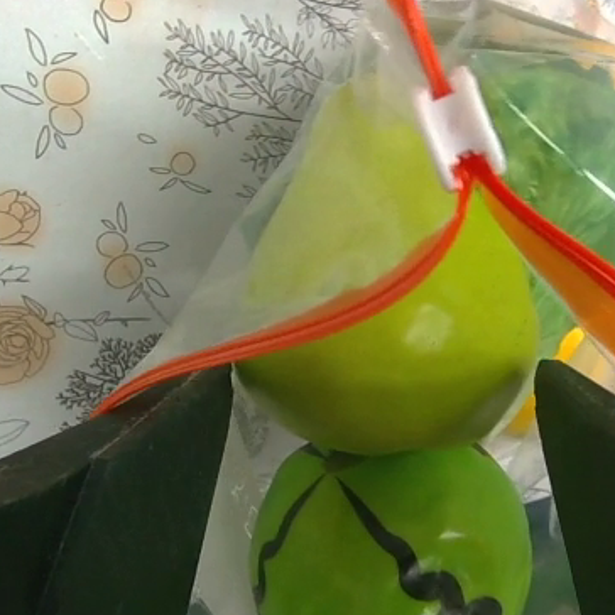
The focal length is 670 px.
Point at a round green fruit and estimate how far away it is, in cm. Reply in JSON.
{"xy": [392, 576], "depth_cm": 15.4}
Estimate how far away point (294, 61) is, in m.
0.244
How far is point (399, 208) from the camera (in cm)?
13.4
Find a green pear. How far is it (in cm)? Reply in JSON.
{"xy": [409, 372], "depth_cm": 14.0}
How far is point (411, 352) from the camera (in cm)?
13.9
